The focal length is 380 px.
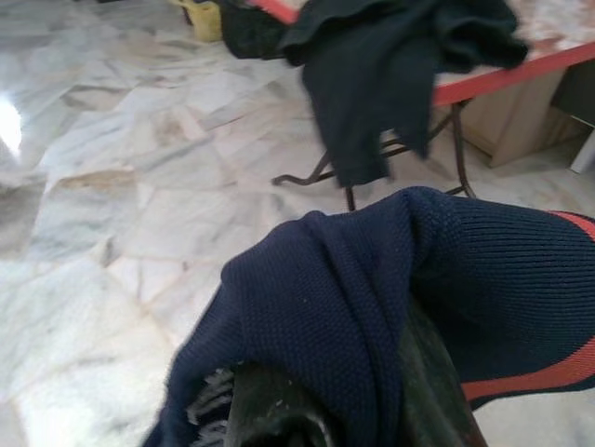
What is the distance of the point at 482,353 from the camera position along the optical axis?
9.1 cm

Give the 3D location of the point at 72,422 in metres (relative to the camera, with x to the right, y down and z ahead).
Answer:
(-0.480, 0.421, 0.790)

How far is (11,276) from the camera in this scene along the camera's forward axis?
1.025 metres

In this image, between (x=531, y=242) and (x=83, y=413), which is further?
(x=83, y=413)

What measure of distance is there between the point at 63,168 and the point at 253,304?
158.0 cm

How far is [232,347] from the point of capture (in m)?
0.061

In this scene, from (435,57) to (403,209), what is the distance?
24.0 centimetres

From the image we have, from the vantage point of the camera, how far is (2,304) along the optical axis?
3.157 feet

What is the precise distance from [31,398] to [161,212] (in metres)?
0.582

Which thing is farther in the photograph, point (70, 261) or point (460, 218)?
point (70, 261)

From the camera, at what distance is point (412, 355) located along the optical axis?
63 mm

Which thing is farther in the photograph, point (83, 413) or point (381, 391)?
point (83, 413)

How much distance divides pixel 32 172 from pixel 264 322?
1.624 m

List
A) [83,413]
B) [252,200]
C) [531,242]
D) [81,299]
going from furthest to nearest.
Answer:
[252,200] → [81,299] → [83,413] → [531,242]

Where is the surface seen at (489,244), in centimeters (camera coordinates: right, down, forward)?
(3.8, 0.5, 7.6)

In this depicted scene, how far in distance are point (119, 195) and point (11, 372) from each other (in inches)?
23.50

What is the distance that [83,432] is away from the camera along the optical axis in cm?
77.9

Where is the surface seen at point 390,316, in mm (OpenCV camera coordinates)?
(14, 15, 61)

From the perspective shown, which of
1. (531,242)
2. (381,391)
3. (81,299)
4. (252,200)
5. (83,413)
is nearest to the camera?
(381,391)

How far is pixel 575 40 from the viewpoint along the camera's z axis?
33.8 cm

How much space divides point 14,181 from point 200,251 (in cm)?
78.4

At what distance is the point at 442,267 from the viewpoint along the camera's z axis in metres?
0.075

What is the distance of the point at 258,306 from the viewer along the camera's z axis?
6.2cm
